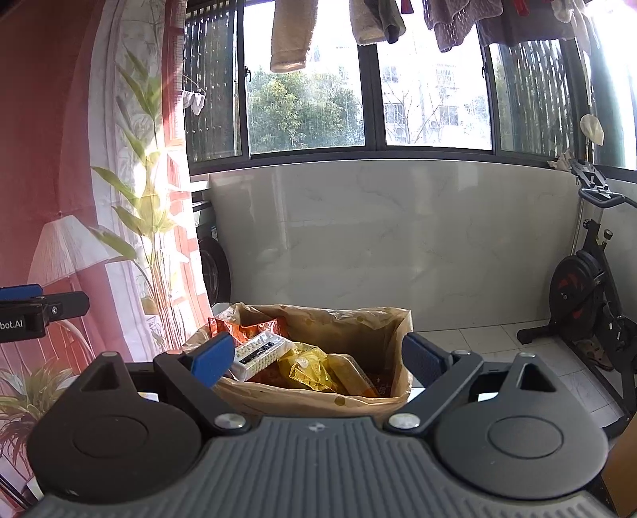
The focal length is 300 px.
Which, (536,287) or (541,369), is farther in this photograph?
(536,287)

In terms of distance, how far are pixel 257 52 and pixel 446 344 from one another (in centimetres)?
198.4

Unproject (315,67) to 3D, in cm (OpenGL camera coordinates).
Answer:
(-0.9, 110.1, -141.1)

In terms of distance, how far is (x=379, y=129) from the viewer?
1484mm

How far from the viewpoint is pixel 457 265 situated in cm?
151.4

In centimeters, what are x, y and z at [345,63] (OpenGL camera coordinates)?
(15.9, 111.9, -138.9)

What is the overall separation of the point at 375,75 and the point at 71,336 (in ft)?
5.678

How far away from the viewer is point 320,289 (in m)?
1.641

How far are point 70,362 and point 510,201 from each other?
1.919 metres

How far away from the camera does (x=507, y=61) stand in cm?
124.5

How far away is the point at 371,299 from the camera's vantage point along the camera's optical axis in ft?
5.339

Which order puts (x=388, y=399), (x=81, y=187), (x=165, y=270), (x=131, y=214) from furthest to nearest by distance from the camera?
1. (x=165, y=270)
2. (x=131, y=214)
3. (x=81, y=187)
4. (x=388, y=399)

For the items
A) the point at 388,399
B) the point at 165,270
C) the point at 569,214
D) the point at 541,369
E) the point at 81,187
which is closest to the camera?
the point at 541,369

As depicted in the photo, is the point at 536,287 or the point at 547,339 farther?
the point at 536,287

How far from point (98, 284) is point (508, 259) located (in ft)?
6.057

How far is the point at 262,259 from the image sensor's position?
1627 millimetres

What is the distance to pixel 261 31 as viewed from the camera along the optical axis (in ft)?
4.374

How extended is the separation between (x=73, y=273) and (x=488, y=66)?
2078mm

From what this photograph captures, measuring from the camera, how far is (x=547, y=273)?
144.2 cm

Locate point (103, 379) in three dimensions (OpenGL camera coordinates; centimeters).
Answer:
(-6.5, -3.5, -6.8)

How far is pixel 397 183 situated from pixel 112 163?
4.125ft

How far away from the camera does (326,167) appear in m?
1.442

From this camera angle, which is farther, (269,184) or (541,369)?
(269,184)
